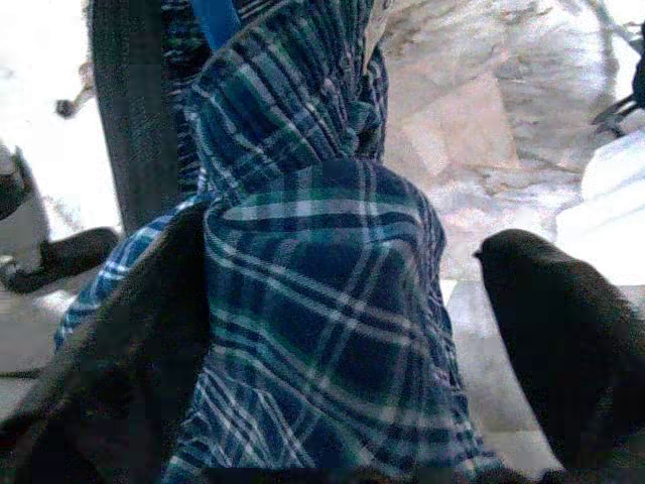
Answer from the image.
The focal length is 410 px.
distance camera the point at (130, 305)
Roughly is fine.
6 cm
How much further away from here is the point at (23, 63) than the point at (319, 256)? Roughly is fine.
77 cm
Compared with the point at (469, 56), is the point at (230, 406) closer to the camera? True or false?
true
The point at (536, 207) — depth? Roughly is fine.
94 cm
In this picture, how far from the camera is the point at (268, 42)? Roughly is fine.
7 cm
What distance separates the point at (268, 42) from the point at (230, 406)? Roughly is fine.
8 cm
Give the 3D distance separating the point at (536, 207) and the point at (319, 256). Roughly is fine.
100 cm
